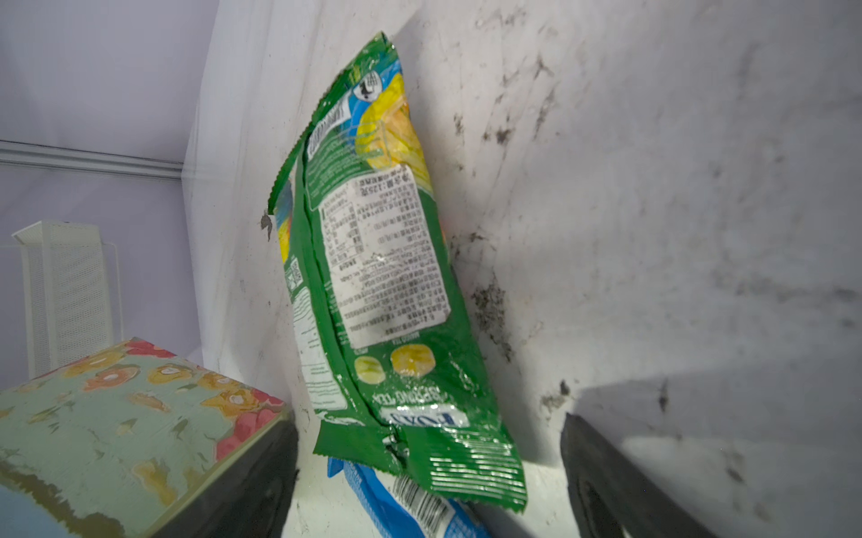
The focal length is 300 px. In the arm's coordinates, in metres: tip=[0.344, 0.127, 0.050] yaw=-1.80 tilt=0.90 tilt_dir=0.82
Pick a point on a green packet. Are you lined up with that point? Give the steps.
Green packet: at (390, 357)
Spot straight below the gripper: (453, 413)
Offset right in the image ≈ -0.022 m
Offset up in the image ≈ 0.015 m
Image right, in the arm's axes = (cos(yaw), sin(yaw)) = (cos(-1.80), sin(-1.80)) = (-0.227, -0.974)
Image up, in the arm's axes = (-sin(yaw), cos(yaw)) = (0.974, -0.227)
Move = offset right × image right + offset up × image up = -0.022 × (-0.227, -0.974) + 0.015 × (0.974, -0.227) = (0.020, 0.018) m
Goal = tip + move = (0.344, 0.127) + (0.020, 0.018) = (0.364, 0.145) m
Length of the move = √(0.020² + 0.018²) = 0.027 m
Lined up (within 0.02 m)? 0.027 ≥ 0.02, so no
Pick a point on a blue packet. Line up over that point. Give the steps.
Blue packet: at (408, 512)
Spot straight below the gripper: (453, 413)
Offset right in the image ≈ -0.033 m
Offset up in the image ≈ -0.060 m
Image right, in the arm's axes = (cos(yaw), sin(yaw)) = (cos(-1.80), sin(-1.80)) = (-0.227, -0.974)
Image up, in the arm's axes = (-sin(yaw), cos(yaw)) = (0.974, -0.227)
Move = offset right × image right + offset up × image up = -0.033 × (-0.227, -0.974) + (-0.060) × (0.974, -0.227) = (-0.051, 0.046) m
Goal = tip + move = (0.344, 0.127) + (-0.051, 0.046) = (0.293, 0.173) m
Length of the move = √((-0.051)² + 0.046²) = 0.069 m
Lined up before the move (within 0.02 m)? 0.069 ≥ 0.02, so no
